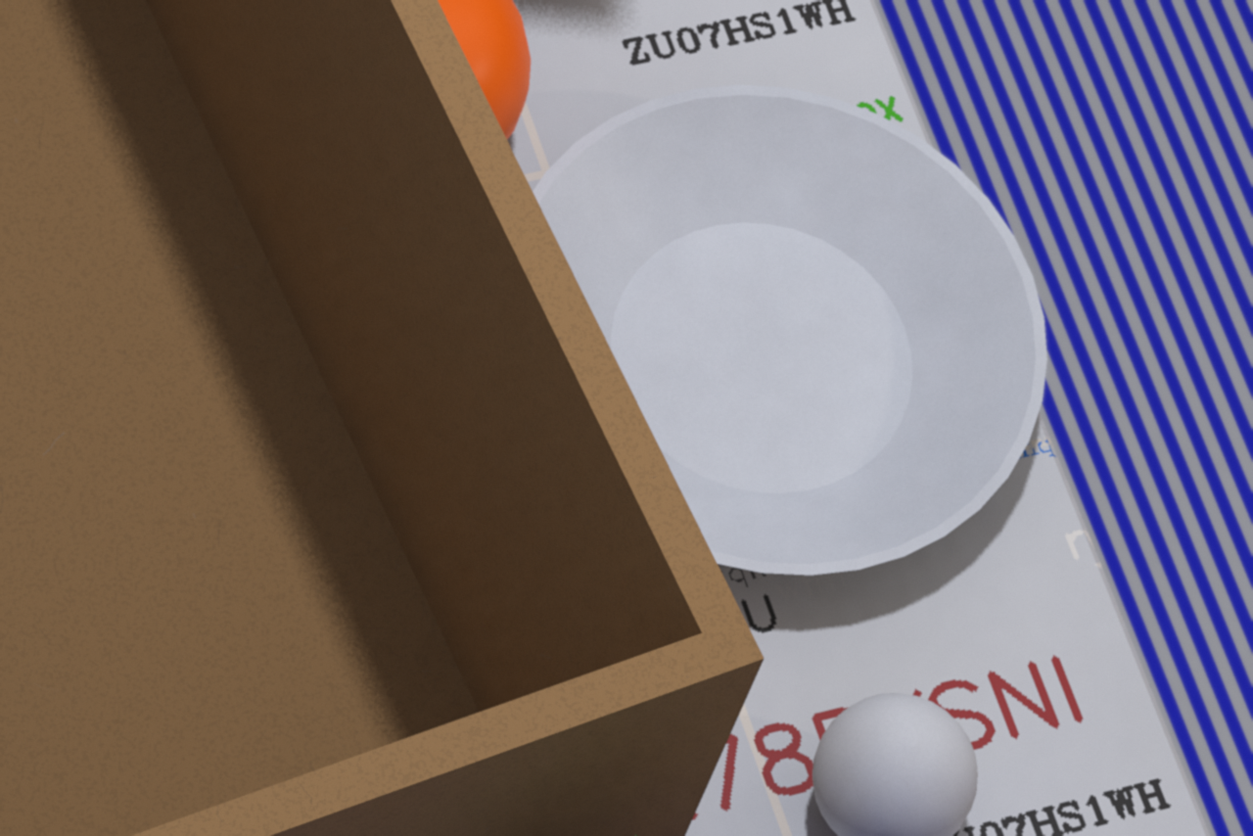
camera to the surface at (x=130, y=133) distance pls Answer: 1.191 m
the plate located at (x=805, y=319) further than 3 m from cam Answer: no
distance from camera to the ball located at (x=895, y=769)? Answer: 1.103 m
How far is it from the plate located at (x=805, y=319) over to the ball located at (x=895, y=769)? Answer: 0.144 m
Find the depth of the surface at (x=670, y=438). Answer: 1.174 m
How far from the camera would you say the surface at (x=536, y=558) is? Answer: 1.052 m
How far away from the viewer does the surface at (x=279, y=351) sit? Answer: 1.169 m
I'd like to know the distance between the surface at (x=828, y=382) and the surface at (x=670, y=438). Answer: 0.046 m
